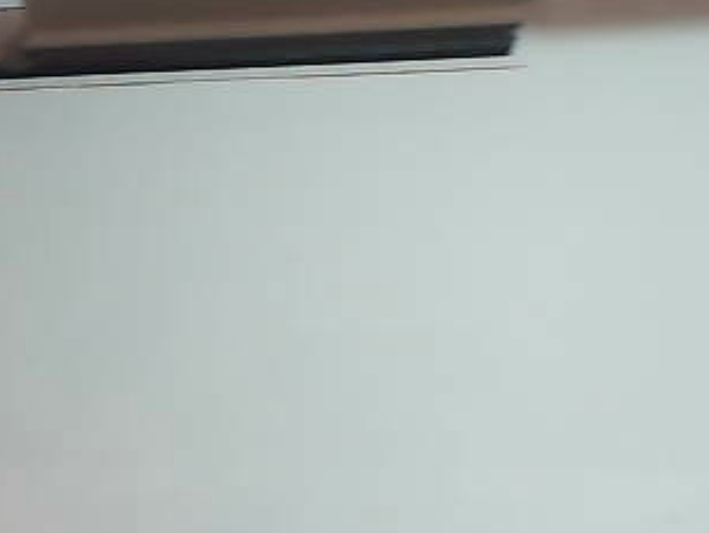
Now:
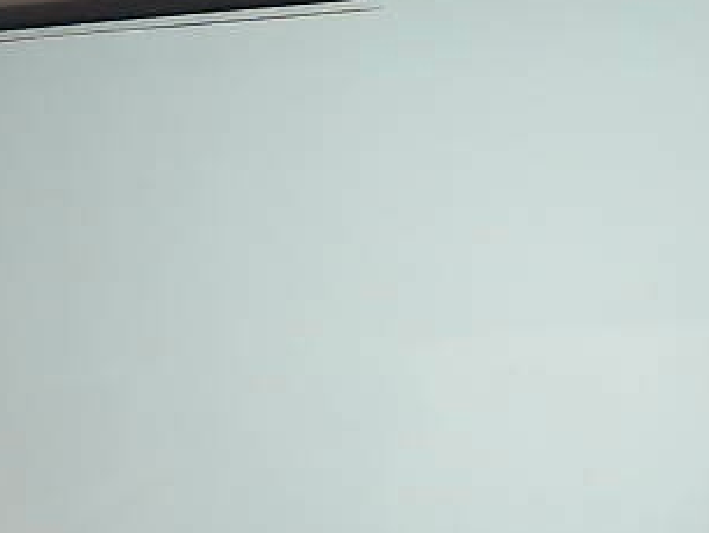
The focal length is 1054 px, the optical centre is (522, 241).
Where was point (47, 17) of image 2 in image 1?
[197, 58]
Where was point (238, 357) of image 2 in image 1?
[382, 472]
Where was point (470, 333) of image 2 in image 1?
[625, 468]
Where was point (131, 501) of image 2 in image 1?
out of view
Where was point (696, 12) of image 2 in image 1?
out of view
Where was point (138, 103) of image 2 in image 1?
[284, 162]
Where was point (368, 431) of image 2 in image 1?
out of view
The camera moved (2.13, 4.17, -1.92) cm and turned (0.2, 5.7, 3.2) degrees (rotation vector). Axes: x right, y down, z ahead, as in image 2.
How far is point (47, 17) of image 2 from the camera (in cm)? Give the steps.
Same point in image 1: (197, 58)
Lens distortion: small
Corrected for the turn = (197, 58) rotated by (-0.2, -5.7, -3.2) degrees = (68, 77)
Parallax in y = 77 - 17 = 60 px
Pixels from centre = 77 - 241 = -164 px
Depth = (focal length * move down - pixels from centre * move ahead) / parallax = (1054 * 4.17 - (-164) * (-1.92)) / 60 = (4395.18 - 314.88) / 60 = 4080.3 / 60 = 68.0 cm
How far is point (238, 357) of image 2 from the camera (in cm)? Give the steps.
Same point in image 1: (382, 472)
Lens distortion: small
Corrected for the turn = (382, 472) rotated by (-0.2, -5.7, -3.2) degrees = (287, 491)
Parallax in y = 491 - 357 = 134 px
Pixels from centre = 491 - 241 = 250 px
Depth = (focal length * move down - pixels from centre * move ahead) / parallax = (1054 * 4.17 - 250 * (-1.92)) / 134 = (4395.18 - (-480)) / 134 = 4875.18 / 134 = 36.4 cm
